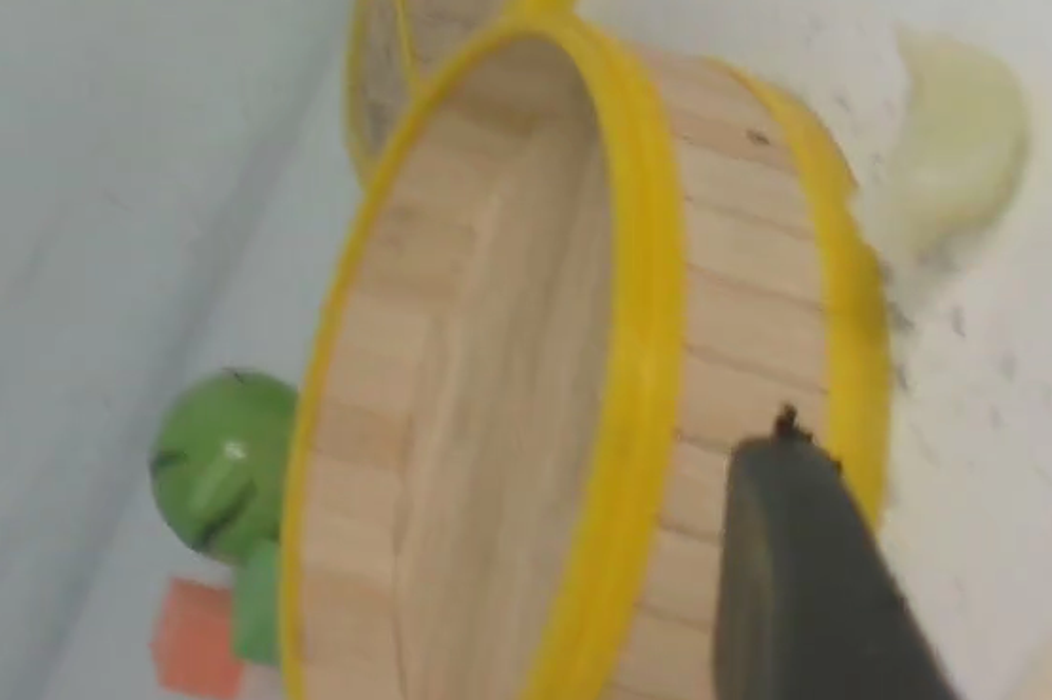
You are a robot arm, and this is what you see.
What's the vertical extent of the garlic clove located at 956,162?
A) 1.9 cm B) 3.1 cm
A
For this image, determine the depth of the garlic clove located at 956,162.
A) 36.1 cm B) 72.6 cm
A
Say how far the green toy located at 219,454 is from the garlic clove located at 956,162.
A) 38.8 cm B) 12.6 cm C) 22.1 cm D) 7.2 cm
A
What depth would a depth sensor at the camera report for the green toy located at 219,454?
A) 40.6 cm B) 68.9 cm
B
